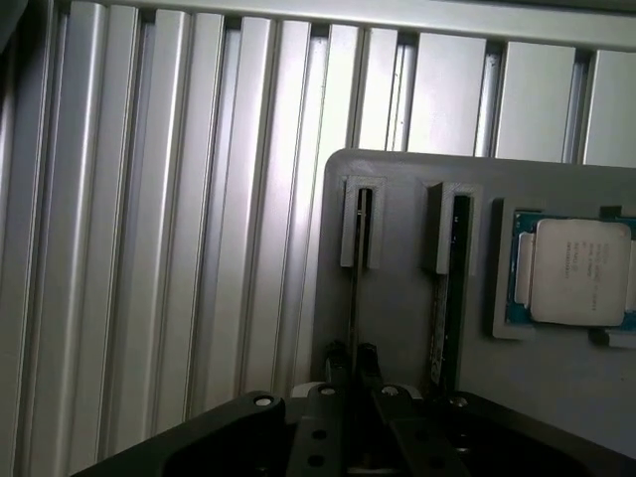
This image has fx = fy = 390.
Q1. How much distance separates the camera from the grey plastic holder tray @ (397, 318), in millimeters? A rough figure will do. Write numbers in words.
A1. One hundred seventy-two millimetres.

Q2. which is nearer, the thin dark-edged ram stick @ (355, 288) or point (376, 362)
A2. Point (376, 362).

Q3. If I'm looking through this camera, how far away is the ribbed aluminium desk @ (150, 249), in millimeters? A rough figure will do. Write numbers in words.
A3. One hundred eighty millimetres.

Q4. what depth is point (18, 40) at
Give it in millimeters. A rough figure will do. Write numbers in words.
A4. One hundred seventy-nine millimetres.

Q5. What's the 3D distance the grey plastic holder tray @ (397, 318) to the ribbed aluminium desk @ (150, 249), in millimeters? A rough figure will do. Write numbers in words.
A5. One hundred seventeen millimetres.

